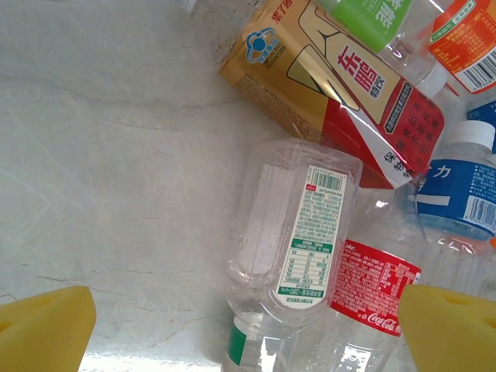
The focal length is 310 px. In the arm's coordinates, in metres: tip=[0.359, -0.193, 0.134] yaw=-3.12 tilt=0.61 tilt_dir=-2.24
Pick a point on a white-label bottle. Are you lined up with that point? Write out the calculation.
White-label bottle: pixel (298, 232)
Going straight down, the gripper lands at: (173, 243)
Gap right in the image: about 0.053 m
Gap up in the image: about 0.012 m
Image right, in the arm's axes = (cos(yaw), sin(yaw)) = (cos(-3.12), sin(-3.12)) = (-1.000, -0.022)
Image up, in the arm's axes = (-sin(yaw), cos(yaw)) = (0.022, -1.000)
Move = gap right * image right + gap up * image up = 0.053 * (-1.000, -0.022) + 0.012 * (0.022, -1.000) = (-0.053, -0.013) m
New position = tip + move = (0.359, -0.193) + (-0.053, -0.013) = (0.306, -0.206) m
Distance to move = sqrt((-0.053)^2 + (-0.013)^2) = 0.055 m
Lined up (within 0.02 m)? 0.055 >= 0.02, so no
